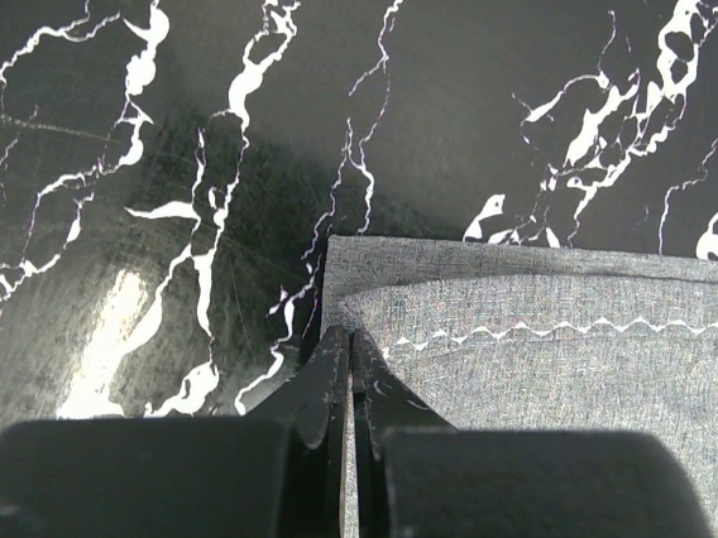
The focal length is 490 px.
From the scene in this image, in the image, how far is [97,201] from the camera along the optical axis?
0.543 feet

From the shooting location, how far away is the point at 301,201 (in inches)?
7.16

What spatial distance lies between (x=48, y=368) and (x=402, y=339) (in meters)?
0.12

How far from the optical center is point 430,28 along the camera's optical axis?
0.615 feet

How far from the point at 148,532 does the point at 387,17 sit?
19.0 cm

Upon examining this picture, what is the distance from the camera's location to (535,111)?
201 millimetres

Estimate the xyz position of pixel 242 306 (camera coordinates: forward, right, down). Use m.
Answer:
(0.180, -0.043, 0.014)

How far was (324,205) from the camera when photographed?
18.4 cm

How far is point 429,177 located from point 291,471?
163 millimetres

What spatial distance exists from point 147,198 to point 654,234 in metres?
0.21

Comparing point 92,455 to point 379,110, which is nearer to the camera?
point 92,455

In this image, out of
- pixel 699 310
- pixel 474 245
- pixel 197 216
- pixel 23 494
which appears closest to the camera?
pixel 23 494

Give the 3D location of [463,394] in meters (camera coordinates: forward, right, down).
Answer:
(0.200, 0.043, 0.051)

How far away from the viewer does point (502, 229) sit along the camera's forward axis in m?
0.20

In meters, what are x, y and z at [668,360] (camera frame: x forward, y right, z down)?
(0.221, 0.141, 0.042)

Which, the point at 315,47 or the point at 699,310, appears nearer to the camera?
the point at 315,47

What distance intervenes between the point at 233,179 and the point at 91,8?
70mm

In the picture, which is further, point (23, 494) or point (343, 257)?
point (343, 257)

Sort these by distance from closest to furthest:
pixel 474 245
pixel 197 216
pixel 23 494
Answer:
pixel 23 494 → pixel 197 216 → pixel 474 245

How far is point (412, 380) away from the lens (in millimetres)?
193

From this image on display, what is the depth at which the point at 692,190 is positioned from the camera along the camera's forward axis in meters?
0.22

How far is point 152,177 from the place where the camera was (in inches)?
6.65

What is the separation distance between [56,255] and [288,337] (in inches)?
3.29
